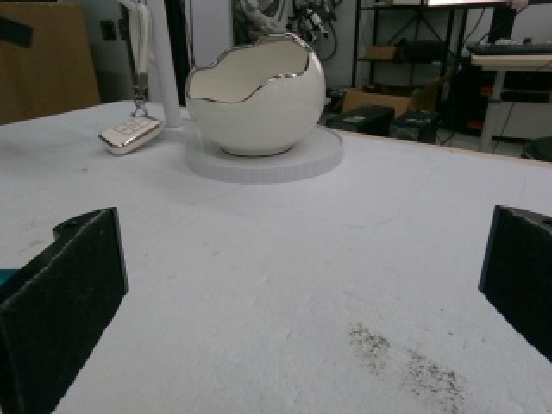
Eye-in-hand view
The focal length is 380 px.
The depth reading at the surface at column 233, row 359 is 0.16 meters.
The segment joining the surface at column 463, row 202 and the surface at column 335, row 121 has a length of 1.44 meters.
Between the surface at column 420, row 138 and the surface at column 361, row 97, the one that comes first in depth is the surface at column 420, row 138.
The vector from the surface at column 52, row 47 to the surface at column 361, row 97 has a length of 1.80 meters.
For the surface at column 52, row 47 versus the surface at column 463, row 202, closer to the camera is the surface at column 463, row 202.
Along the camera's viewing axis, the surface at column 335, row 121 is 1.67 meters out.
